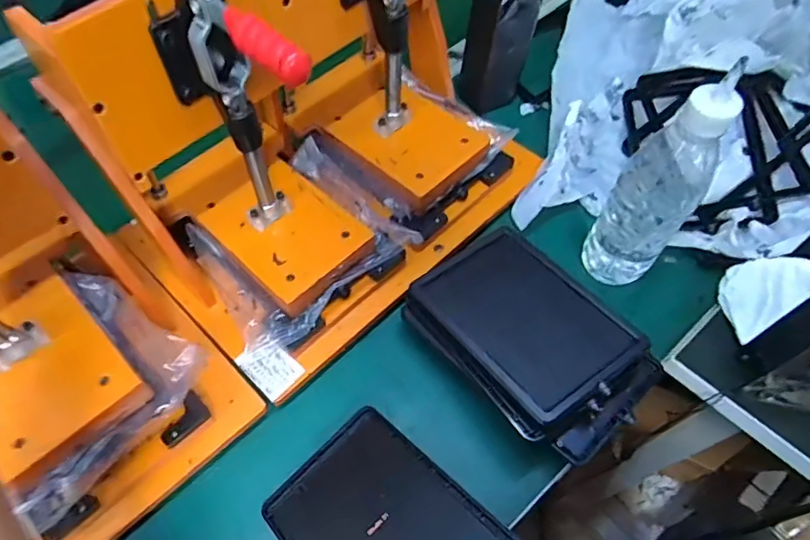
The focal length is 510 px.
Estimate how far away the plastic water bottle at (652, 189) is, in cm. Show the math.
Endpoints: (741, 66), (585, 268)
True size ≈ 20.7 cm
Size in the image = √((741 − 585)² + (268 − 66)²) = 255 px
Depth = focal length × true size ÷ size in the image = 510 × 20.7 ÷ 255 = 41.4 cm
